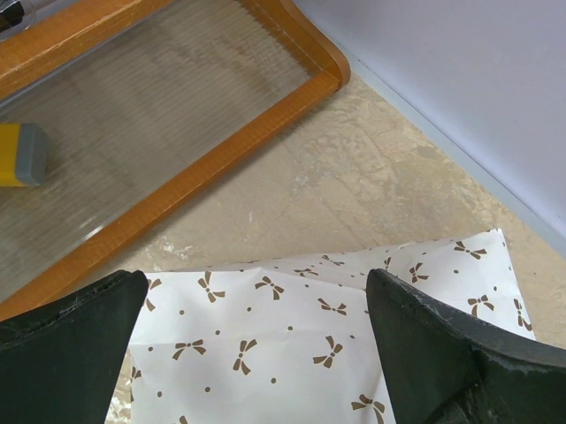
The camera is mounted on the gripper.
- For my depth test, please say which of point (343, 33) and point (26, 27) is the farther object.
- Point (343, 33).
- Say the depth of point (61, 167).
- 30.3 centimeters.
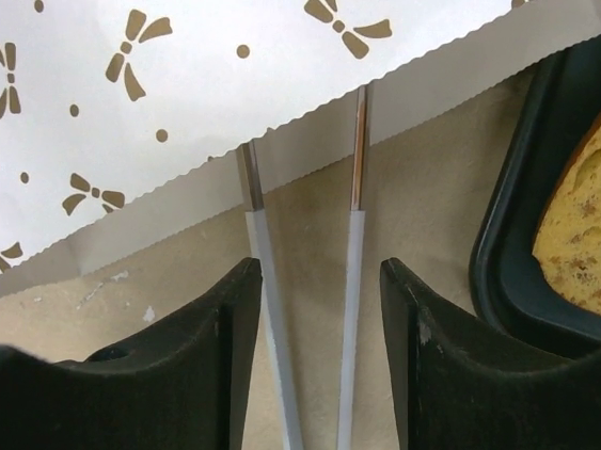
- Say the depth of point (427, 169).
- 19.2 centimeters.
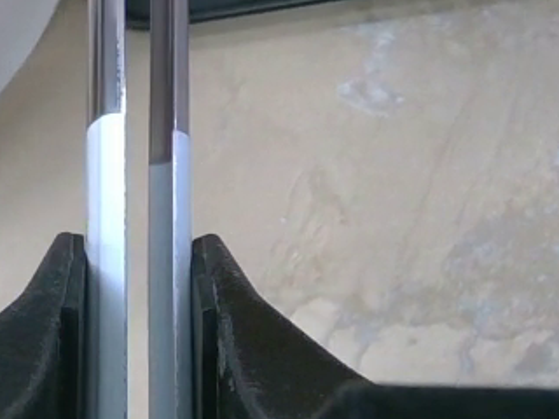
- Say the depth of point (465, 339).
- 42.8 centimeters.
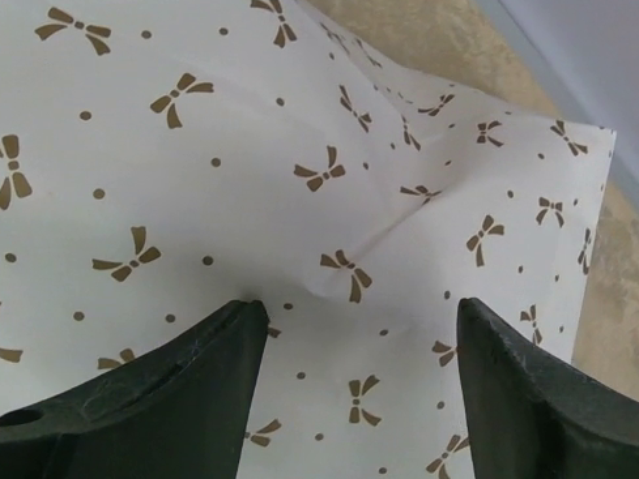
- Say the depth of point (318, 272).
- 16.2 centimeters.
